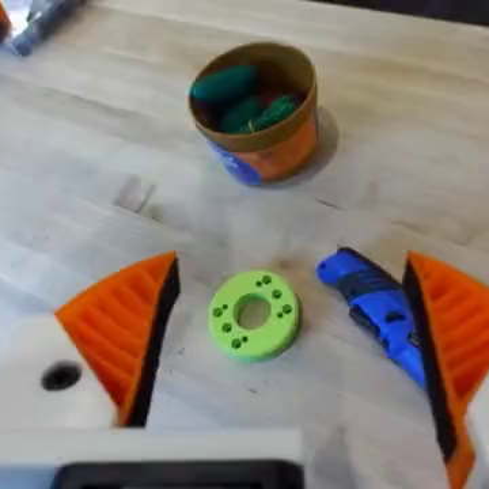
**Hey, how wide's the lime-green holed disc?**
8.8 centimeters.

